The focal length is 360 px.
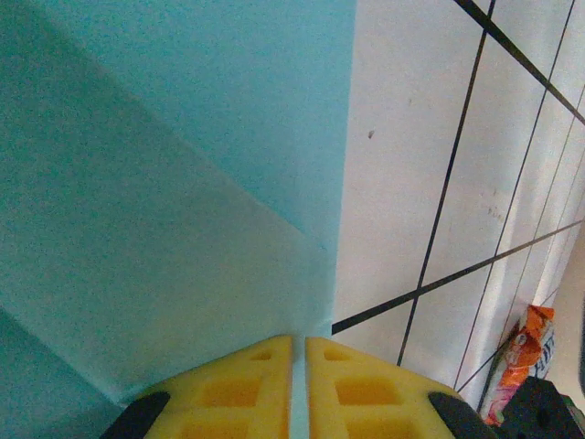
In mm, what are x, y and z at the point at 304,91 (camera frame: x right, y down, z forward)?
(3, -27, 74)

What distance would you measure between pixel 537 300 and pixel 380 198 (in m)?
0.403

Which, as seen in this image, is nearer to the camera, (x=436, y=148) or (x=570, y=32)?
(x=436, y=148)

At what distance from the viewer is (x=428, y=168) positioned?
0.398 feet

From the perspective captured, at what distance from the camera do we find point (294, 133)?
0.246 feet

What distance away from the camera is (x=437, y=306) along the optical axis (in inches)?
6.61

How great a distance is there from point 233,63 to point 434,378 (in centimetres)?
20.1

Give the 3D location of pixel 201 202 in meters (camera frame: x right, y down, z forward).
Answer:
(-0.016, -0.003, 0.064)

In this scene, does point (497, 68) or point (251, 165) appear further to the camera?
point (497, 68)

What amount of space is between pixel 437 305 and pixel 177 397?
137mm

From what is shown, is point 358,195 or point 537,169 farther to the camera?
point 537,169

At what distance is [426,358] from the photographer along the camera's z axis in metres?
0.179

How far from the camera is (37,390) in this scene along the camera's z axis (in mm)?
54

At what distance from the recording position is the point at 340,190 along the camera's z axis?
0.299 ft

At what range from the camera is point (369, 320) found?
0.404 feet

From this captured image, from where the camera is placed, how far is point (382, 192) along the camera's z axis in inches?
4.16

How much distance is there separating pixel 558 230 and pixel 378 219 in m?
0.358

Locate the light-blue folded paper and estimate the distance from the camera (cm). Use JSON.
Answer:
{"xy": [174, 119], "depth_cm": 5.6}
